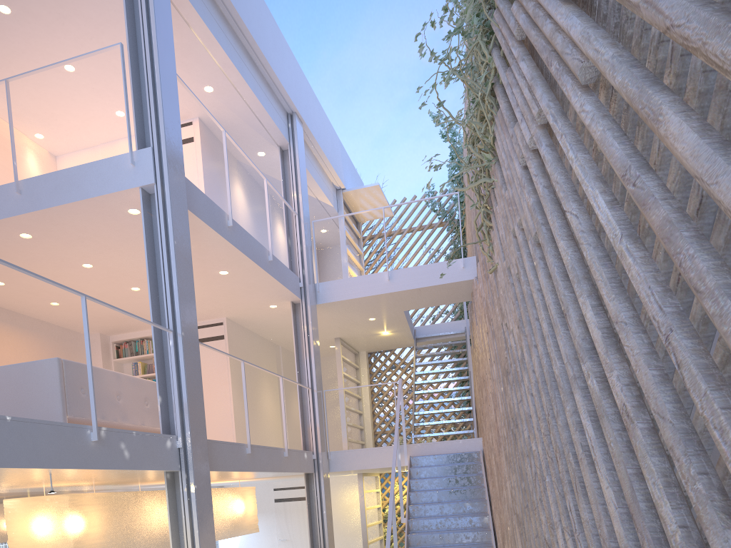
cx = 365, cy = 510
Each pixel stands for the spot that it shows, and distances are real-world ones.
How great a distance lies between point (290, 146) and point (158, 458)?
3.15 metres

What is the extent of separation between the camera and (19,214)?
2.91m

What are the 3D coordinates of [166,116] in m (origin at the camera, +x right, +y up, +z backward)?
(-0.92, 1.82, -2.71)

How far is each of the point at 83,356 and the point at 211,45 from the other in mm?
2552

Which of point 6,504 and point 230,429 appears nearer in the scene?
point 6,504

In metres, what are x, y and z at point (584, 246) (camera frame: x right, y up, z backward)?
(0.34, 0.41, -0.92)

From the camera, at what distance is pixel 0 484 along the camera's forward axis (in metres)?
2.85

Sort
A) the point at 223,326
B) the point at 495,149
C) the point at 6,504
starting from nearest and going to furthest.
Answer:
the point at 495,149, the point at 6,504, the point at 223,326

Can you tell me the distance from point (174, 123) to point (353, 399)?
139 inches

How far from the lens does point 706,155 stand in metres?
0.50

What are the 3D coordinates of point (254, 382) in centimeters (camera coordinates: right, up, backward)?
(-99, 114, -525)

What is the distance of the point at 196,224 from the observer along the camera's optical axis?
10.3ft

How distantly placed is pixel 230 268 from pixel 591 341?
3.31 metres

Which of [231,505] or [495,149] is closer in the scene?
[495,149]

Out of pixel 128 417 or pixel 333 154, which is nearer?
pixel 128 417

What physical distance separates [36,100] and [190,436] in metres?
2.84

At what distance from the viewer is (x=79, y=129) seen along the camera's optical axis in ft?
13.5

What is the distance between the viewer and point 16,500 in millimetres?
3244

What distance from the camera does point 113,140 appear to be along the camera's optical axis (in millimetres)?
4265

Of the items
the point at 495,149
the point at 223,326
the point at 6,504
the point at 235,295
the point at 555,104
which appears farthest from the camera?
the point at 223,326

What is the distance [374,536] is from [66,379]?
3946 mm

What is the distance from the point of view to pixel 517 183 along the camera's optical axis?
161 cm

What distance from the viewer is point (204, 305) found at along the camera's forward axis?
4.46 meters
